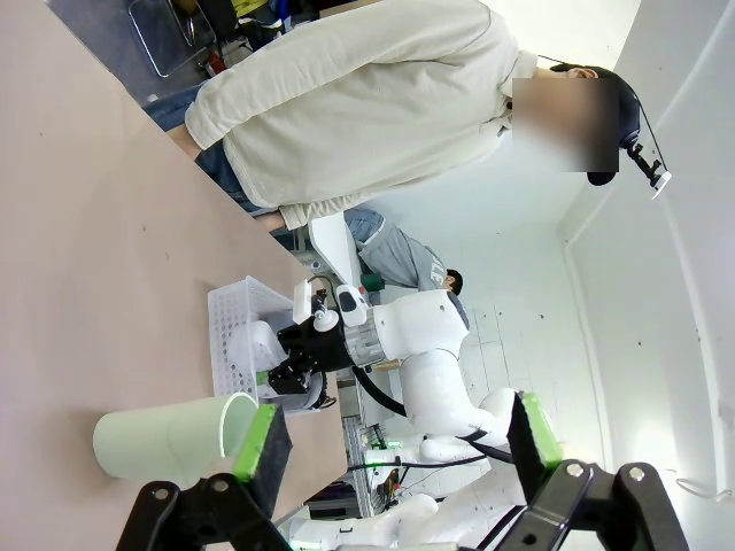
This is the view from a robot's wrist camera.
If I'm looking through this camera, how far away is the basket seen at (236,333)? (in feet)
2 ft
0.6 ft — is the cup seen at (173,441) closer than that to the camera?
no
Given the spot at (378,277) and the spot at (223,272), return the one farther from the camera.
the spot at (378,277)
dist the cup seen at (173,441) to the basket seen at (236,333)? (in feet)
1 ft
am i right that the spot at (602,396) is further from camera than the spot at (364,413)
yes
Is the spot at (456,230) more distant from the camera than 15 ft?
no
